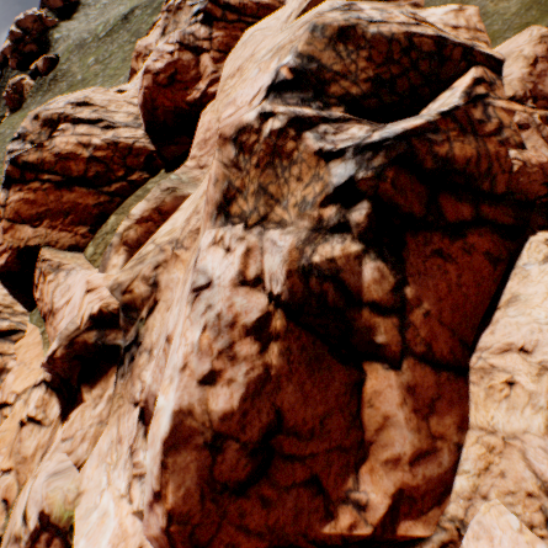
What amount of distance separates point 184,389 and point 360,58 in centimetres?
925

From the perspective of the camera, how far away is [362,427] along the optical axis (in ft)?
27.1

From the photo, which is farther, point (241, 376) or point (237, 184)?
point (237, 184)

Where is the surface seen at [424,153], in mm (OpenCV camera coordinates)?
(3257, -2616, 8091)

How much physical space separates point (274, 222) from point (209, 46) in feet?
73.2

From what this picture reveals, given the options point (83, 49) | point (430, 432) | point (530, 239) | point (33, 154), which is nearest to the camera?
point (430, 432)

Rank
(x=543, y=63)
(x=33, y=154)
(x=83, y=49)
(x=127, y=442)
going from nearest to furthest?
(x=543, y=63) → (x=127, y=442) → (x=33, y=154) → (x=83, y=49)

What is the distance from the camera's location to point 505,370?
717 cm

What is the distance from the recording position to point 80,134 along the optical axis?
28.2m

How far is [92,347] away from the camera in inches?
683

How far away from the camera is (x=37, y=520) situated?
588 inches

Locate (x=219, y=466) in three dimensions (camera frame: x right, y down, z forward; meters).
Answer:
(-0.99, 3.57, 8.03)

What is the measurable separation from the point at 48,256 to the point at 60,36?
58.0 m

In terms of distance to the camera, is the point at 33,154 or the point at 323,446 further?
the point at 33,154

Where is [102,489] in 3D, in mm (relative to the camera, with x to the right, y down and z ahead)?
(-5328, 6663, 13667)

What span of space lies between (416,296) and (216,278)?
4497mm

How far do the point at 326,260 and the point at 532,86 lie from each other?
7545 millimetres

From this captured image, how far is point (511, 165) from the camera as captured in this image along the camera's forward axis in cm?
860

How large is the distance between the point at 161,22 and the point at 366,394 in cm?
3178

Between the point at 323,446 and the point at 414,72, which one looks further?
the point at 414,72

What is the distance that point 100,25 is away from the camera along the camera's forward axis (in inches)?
2341

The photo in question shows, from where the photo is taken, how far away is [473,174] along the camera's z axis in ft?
27.6

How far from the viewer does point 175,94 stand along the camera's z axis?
2602 cm
